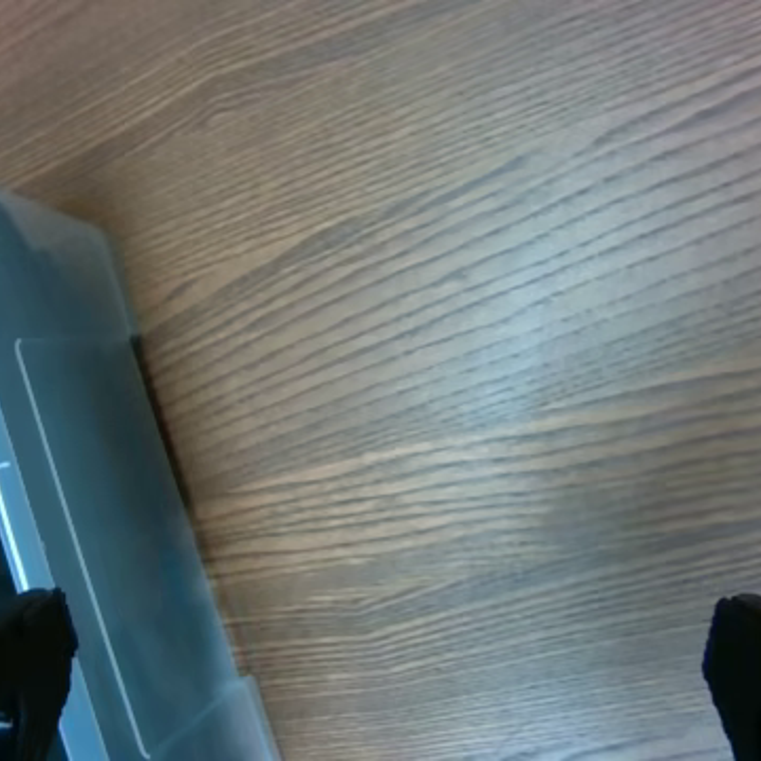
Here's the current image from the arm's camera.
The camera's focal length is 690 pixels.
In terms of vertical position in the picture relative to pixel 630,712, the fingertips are further up.
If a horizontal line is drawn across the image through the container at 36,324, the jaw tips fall below it.
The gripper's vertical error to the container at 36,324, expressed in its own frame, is 3.8 centimeters down.
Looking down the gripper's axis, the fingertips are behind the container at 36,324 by 22.5 centimeters.
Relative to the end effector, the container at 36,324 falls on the left.
